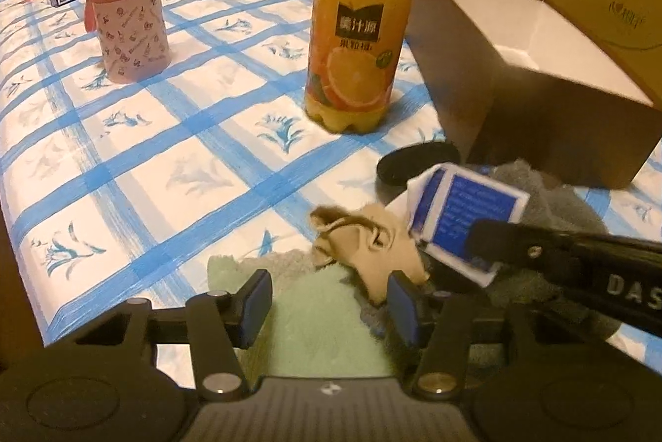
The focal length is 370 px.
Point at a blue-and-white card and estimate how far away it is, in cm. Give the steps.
Location: (464, 218)
Endpoints: (433, 258), (474, 171)
Apparent size = sqrt((474 - 433)^2 + (258 - 171)^2) = 96 px
True size ≈ 5.1 cm
Distance from the camera = focal length * true size / apparent size = 370 * 5.1 / 96 = 19.7 cm
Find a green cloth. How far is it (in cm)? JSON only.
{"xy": [320, 329], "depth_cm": 17.0}
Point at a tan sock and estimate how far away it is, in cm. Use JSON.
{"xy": [369, 247], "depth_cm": 19.5}
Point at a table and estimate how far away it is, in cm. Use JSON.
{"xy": [167, 151], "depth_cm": 30.5}
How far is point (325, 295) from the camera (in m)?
0.190
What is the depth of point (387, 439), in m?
0.045
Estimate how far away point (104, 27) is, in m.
0.326
